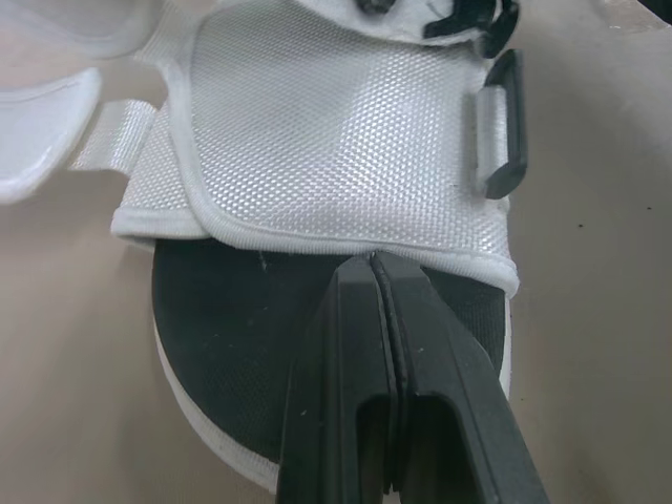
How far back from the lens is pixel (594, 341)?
It's about 4.4 in away.
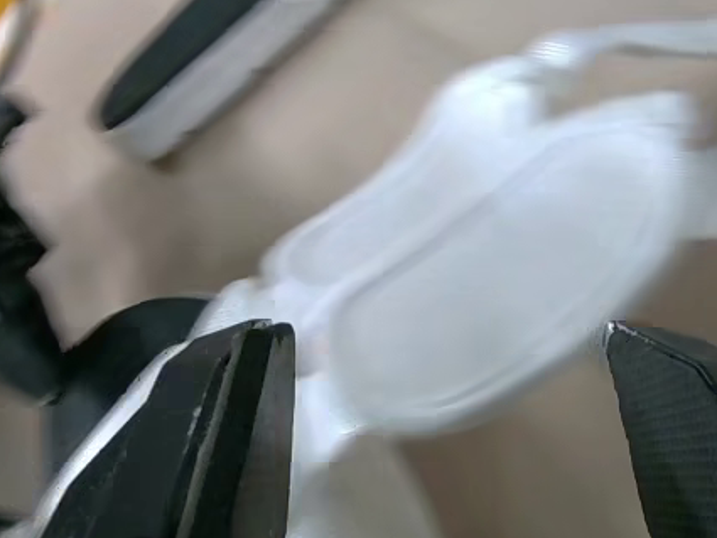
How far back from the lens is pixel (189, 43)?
It's about 12.4 in away.
